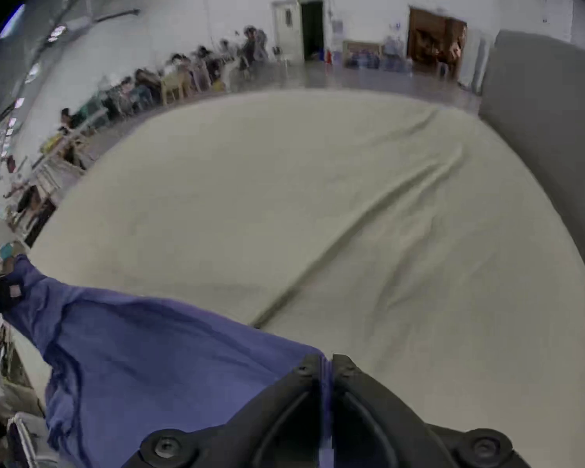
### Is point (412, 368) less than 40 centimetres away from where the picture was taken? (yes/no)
yes

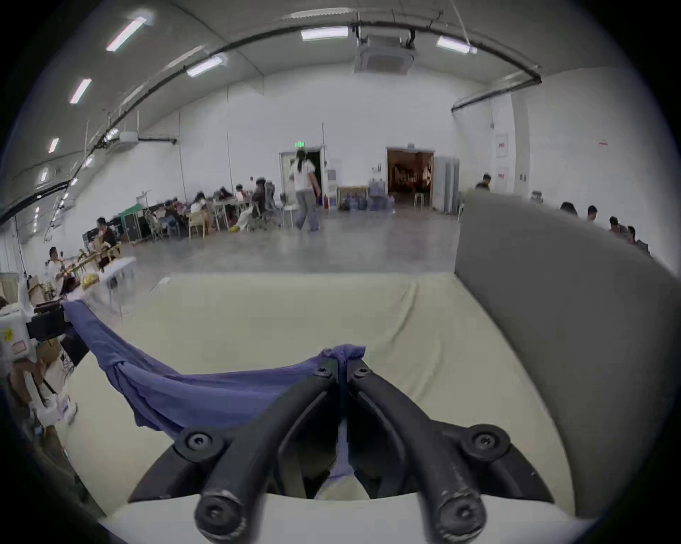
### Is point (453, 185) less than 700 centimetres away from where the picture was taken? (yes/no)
yes

